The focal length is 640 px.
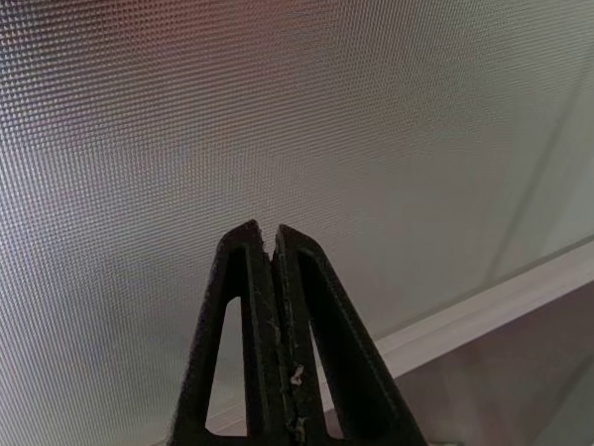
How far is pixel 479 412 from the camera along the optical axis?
24.57 inches

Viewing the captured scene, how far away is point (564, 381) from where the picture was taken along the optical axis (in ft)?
1.96

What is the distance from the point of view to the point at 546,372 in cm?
58.5

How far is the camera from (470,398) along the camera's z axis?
1.994ft

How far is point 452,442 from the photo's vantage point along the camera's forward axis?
66.1 cm
